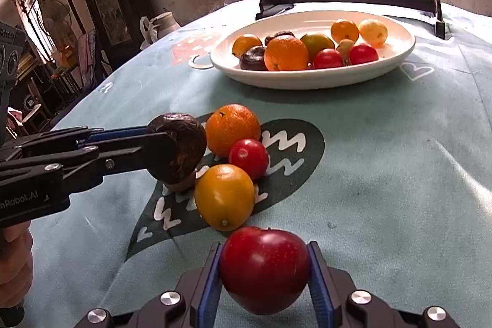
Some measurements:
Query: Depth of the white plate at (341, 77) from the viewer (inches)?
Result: The depth is 7.9in.
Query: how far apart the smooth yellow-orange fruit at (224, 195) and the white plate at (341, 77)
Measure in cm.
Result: 14.3cm or so.
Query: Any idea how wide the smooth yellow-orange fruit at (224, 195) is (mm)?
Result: 37mm or so.
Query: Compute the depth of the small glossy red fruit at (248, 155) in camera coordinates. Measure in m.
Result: 0.169m from the camera.
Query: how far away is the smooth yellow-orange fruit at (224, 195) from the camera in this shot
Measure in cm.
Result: Roughly 14.3cm.
